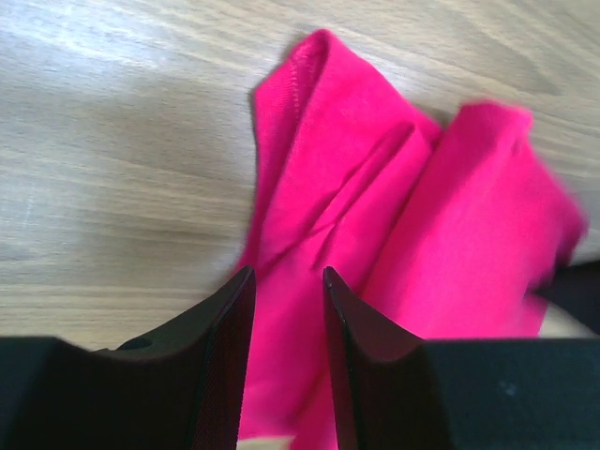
Give the along-axis distance from the fingertip plane to the pink cloth at 394,216. [cm]
Answer: 5.5
Camera view: the pink cloth at 394,216 left or right of the gripper?
Answer: right
